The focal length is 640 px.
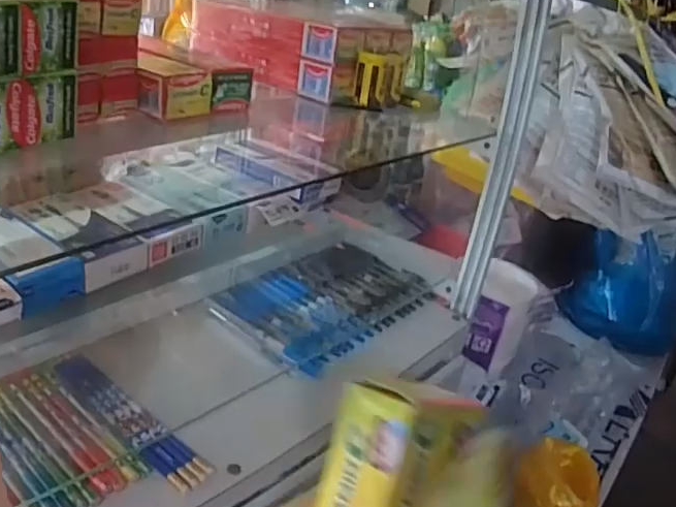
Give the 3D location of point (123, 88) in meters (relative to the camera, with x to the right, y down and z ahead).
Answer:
(-0.164, -0.132, 0.469)

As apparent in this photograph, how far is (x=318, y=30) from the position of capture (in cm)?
59.0

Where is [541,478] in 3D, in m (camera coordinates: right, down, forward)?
(0.233, 0.238, 0.646)

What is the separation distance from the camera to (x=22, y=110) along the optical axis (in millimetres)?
371

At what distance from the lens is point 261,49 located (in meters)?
0.630

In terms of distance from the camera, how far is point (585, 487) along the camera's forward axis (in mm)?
645

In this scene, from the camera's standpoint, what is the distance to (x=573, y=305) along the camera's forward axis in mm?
1072

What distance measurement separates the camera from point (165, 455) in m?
0.431

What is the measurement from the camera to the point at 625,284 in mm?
1047

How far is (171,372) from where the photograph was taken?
0.511 meters

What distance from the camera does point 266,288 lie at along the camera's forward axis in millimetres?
664
